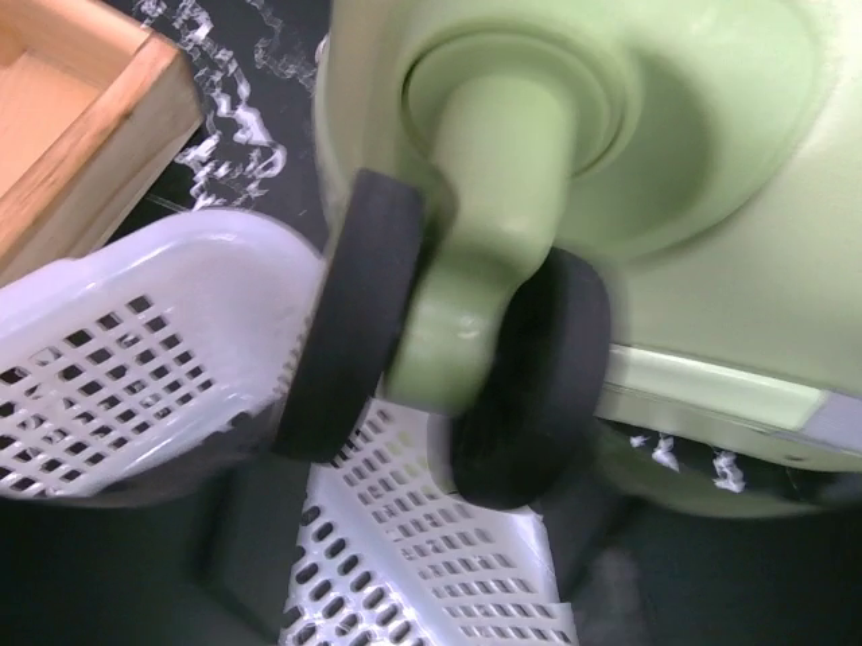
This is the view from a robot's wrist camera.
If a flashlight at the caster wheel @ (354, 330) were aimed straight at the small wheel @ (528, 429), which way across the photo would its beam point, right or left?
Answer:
right
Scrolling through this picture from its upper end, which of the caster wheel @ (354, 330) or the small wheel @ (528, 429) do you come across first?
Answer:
the caster wheel
